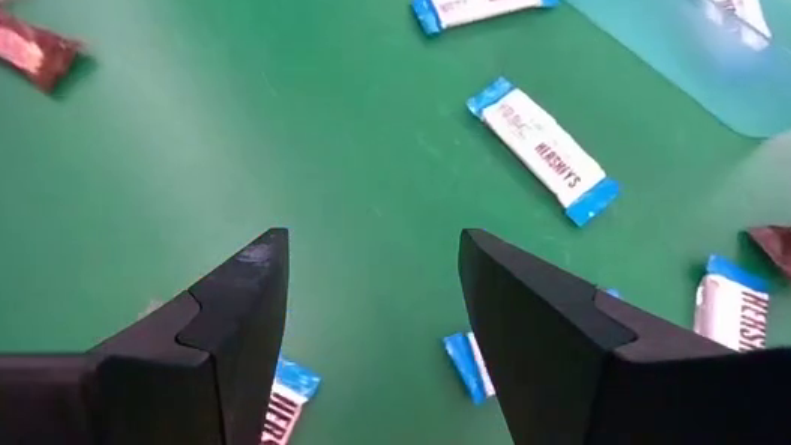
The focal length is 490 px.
**When the gripper slides sideways to push the wrinkled red-brown Payday bar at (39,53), which side of the gripper trails, right or left, from the camera's view?**
Right.

**If the gripper must move away from the wrinkled red-brown Payday bar, should it shift left or right in this view?**
Right.

